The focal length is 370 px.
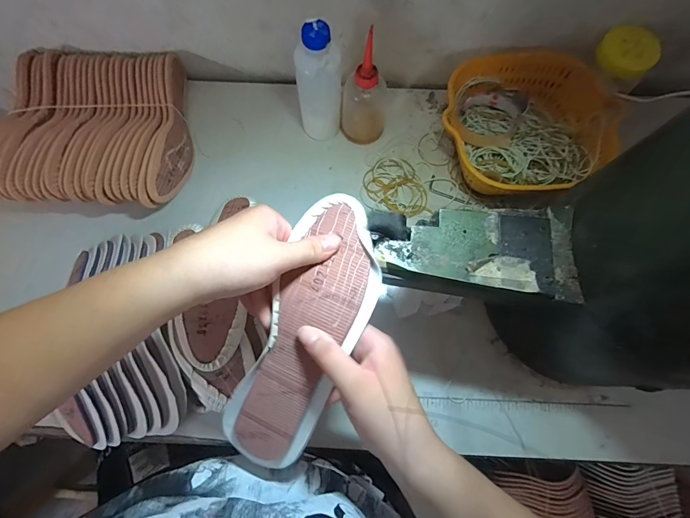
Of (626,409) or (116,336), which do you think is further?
(626,409)

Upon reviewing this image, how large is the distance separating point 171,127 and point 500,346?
1.687ft

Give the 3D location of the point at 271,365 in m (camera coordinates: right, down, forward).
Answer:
(-0.062, 0.090, 0.316)

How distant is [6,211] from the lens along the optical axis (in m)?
0.535

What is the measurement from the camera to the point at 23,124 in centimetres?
48.4

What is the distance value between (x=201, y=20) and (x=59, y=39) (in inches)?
8.39

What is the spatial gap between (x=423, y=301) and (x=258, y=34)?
0.428m

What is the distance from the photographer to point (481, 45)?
51.2 cm

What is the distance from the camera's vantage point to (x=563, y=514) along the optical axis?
0.778 m

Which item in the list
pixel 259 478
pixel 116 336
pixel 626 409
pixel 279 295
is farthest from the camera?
pixel 626 409

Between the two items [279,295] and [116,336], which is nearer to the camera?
[116,336]

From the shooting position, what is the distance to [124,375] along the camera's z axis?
421 mm

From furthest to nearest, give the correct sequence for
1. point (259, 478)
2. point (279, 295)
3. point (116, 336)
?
point (259, 478)
point (279, 295)
point (116, 336)

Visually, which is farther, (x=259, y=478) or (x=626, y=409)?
(x=626, y=409)

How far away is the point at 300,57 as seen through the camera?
1.424 feet

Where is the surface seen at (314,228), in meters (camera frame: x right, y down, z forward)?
(-0.027, -0.027, 0.326)

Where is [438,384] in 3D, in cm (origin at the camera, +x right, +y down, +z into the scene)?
(11.7, 15.7, 47.0)

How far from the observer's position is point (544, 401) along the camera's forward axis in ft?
1.523

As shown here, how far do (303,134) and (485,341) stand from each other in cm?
39.4

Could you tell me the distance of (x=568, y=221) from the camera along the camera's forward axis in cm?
33.0

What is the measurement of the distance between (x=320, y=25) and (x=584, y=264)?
0.356 metres

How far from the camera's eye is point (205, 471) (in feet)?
1.108

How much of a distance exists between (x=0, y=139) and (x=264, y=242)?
44.6 cm
